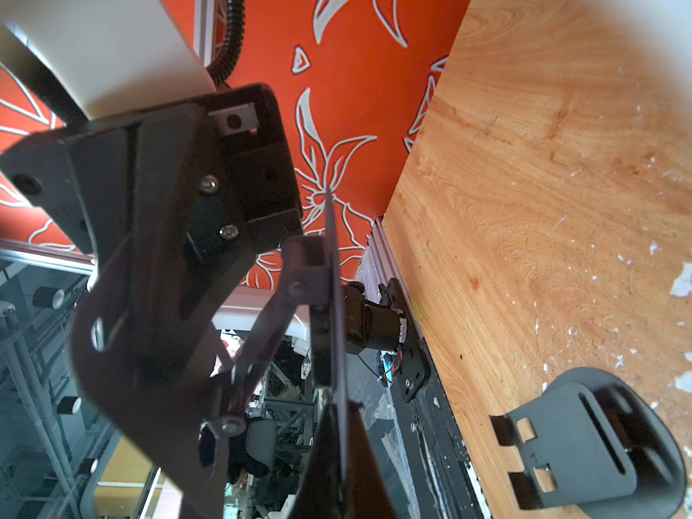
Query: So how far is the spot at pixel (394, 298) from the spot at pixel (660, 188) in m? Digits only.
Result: 0.367
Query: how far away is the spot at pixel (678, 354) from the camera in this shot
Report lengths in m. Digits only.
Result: 0.171
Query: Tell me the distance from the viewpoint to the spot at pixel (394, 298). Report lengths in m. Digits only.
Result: 0.521
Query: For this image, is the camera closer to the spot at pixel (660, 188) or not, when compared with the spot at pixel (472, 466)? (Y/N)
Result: Y
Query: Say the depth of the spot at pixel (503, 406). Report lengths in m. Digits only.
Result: 0.275
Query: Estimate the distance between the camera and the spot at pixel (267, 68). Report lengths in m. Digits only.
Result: 0.541
